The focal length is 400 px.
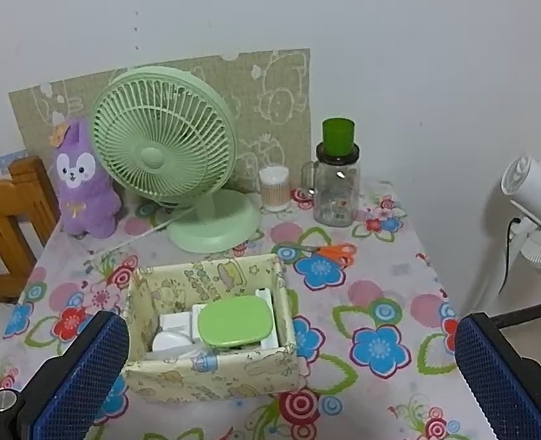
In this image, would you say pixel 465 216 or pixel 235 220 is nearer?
pixel 235 220

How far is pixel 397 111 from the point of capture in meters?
0.720

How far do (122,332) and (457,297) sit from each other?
3.831 feet

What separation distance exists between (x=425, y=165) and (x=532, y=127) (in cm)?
29.2

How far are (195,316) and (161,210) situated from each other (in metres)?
0.319

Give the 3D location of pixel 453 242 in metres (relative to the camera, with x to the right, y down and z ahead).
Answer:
(0.469, 0.060, 0.940)

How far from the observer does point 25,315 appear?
22.12 inches

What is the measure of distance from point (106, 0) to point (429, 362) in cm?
74.4

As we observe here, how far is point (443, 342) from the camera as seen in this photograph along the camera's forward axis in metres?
0.479

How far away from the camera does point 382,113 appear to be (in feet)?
2.363

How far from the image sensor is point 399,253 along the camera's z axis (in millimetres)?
625

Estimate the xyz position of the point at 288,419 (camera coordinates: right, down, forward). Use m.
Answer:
(0.019, 0.233, 0.421)

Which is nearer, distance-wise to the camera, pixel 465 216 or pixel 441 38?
pixel 441 38

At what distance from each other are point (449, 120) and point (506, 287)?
2.335 ft

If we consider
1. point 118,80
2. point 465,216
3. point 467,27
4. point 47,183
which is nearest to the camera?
point 118,80

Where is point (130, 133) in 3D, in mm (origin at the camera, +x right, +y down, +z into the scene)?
(-184, -111, 485)

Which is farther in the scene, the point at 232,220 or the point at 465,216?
the point at 465,216

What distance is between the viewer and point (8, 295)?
88.8 cm

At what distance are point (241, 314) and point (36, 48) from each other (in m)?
0.595

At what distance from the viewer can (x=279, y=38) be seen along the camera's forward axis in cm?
62.6

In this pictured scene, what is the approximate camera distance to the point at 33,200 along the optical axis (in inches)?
28.81

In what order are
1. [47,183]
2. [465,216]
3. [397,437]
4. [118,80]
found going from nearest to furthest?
[397,437]
[118,80]
[47,183]
[465,216]

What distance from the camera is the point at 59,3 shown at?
1.781 feet
